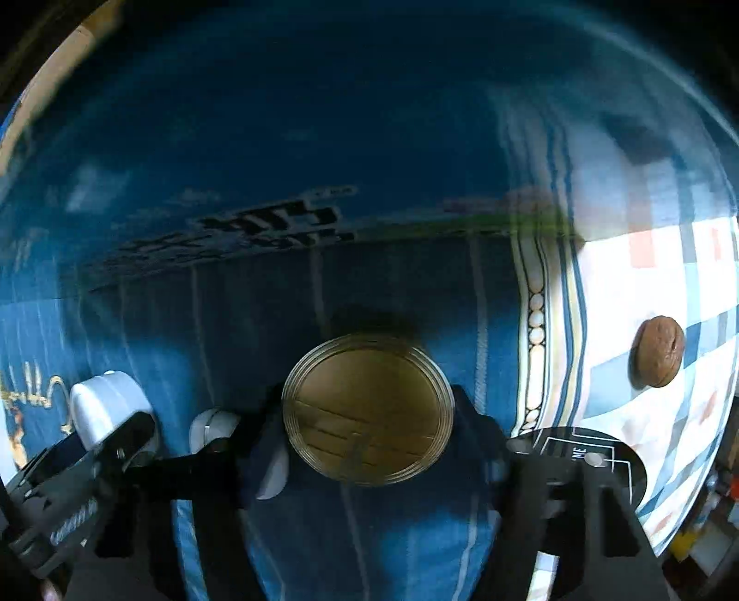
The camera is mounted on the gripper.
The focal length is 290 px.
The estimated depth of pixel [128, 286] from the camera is 12.3 cm.
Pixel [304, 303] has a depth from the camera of 11.4 cm.
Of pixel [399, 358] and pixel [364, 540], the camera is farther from pixel [364, 540].
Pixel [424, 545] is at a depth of 12.0 cm.
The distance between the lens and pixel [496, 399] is 11.1 cm.
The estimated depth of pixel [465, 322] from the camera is 10.9 cm.
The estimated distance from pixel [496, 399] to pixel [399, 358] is 5.4 cm.
